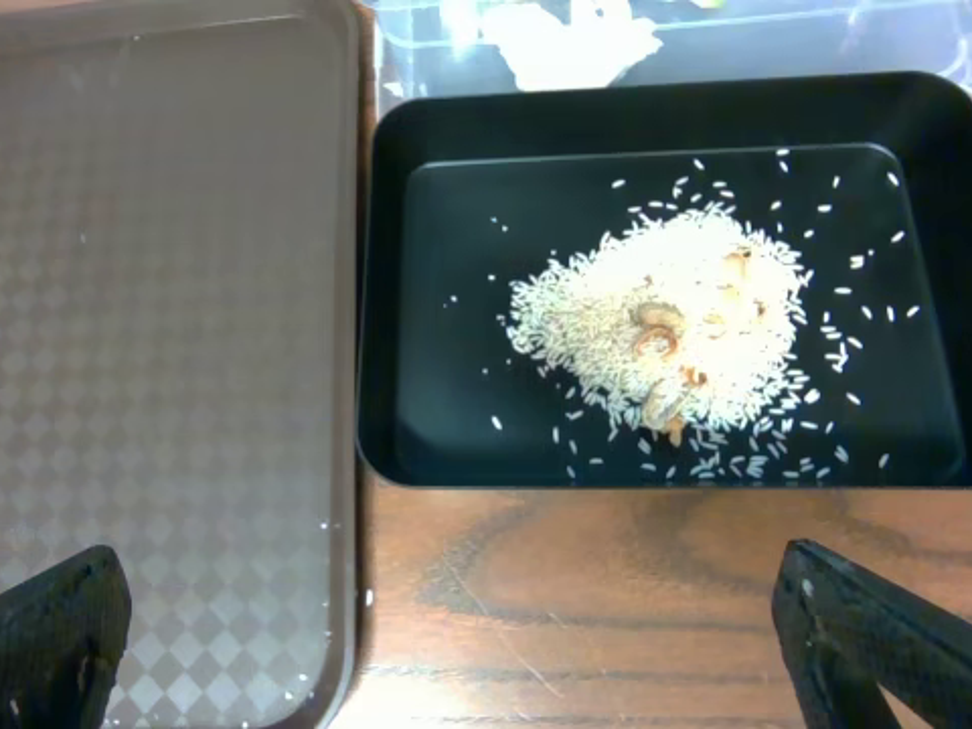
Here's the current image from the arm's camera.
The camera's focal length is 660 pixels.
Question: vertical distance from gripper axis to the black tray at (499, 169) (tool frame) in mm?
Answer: Up by 19 mm

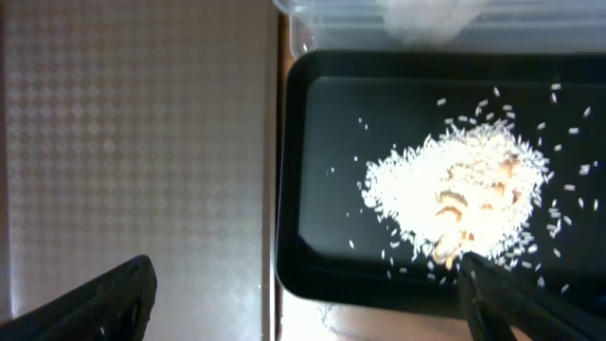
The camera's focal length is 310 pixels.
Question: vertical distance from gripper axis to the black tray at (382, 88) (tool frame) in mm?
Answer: Up by 26 mm

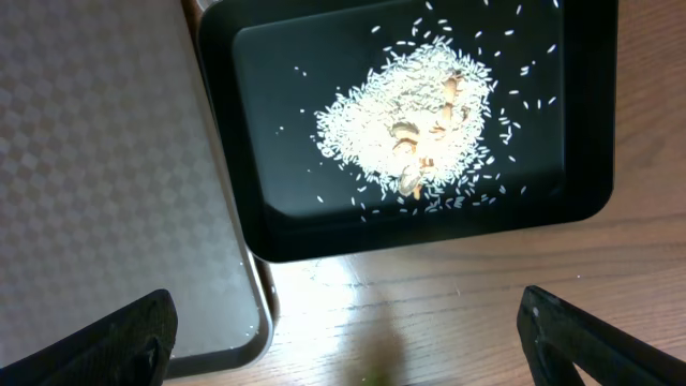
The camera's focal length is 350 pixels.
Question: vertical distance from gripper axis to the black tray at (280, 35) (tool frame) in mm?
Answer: Up by 69 mm

